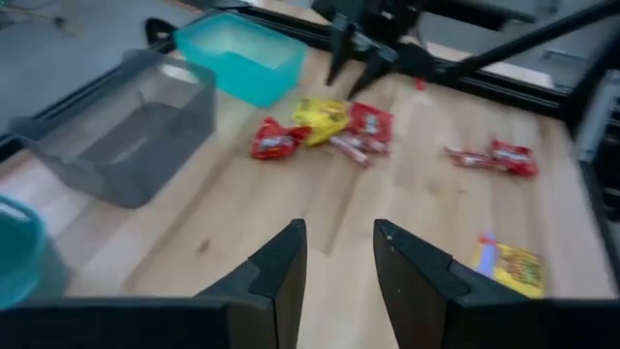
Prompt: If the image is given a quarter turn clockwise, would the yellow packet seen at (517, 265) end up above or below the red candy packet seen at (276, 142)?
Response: Below.

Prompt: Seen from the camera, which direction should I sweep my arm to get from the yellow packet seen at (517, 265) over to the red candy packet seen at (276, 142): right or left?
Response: Left.

